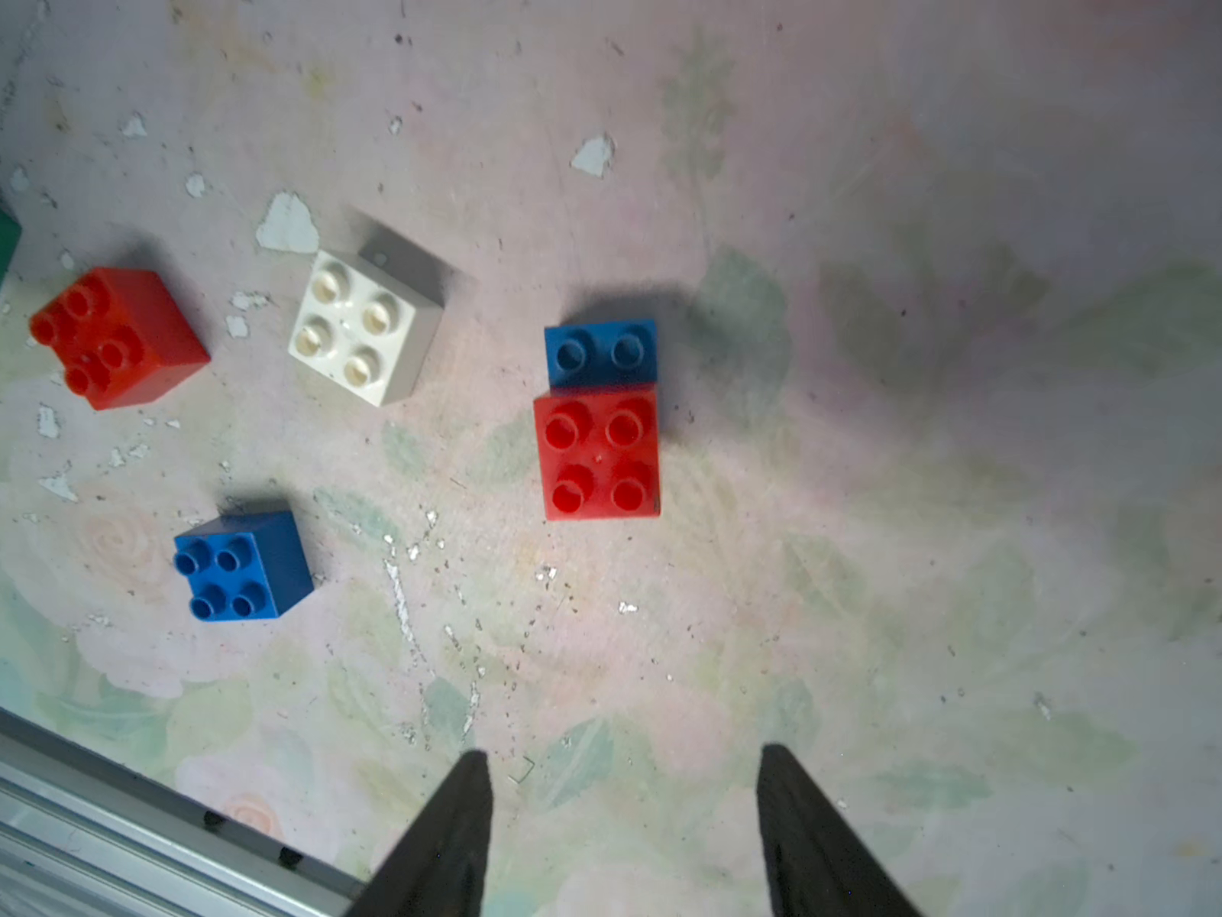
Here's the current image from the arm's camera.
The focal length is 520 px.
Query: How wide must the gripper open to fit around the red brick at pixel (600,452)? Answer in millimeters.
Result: 32 millimeters
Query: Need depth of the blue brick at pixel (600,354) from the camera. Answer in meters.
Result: 0.148 meters
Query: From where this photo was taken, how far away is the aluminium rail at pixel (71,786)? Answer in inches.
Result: 9.9 inches
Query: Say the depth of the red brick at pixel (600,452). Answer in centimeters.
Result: 13.6 centimeters
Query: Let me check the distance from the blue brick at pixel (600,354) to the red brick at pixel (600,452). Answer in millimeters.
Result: 29 millimeters
